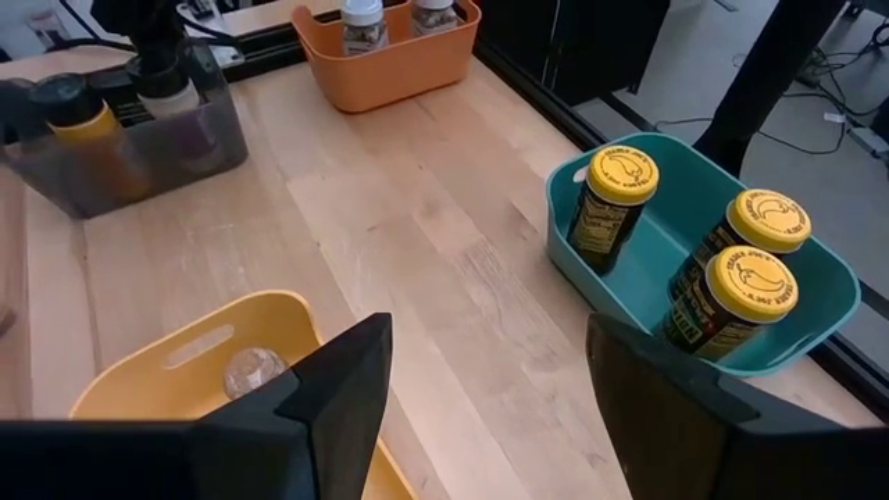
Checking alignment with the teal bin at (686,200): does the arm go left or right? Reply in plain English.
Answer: right
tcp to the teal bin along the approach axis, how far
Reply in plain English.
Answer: It's 29.6 centimeters.
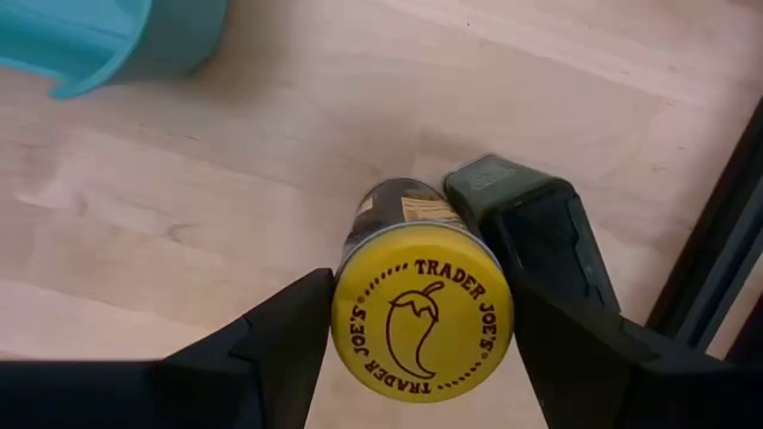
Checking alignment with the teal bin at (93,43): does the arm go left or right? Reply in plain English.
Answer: left
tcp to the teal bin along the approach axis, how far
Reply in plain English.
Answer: It's 9.6 centimeters.
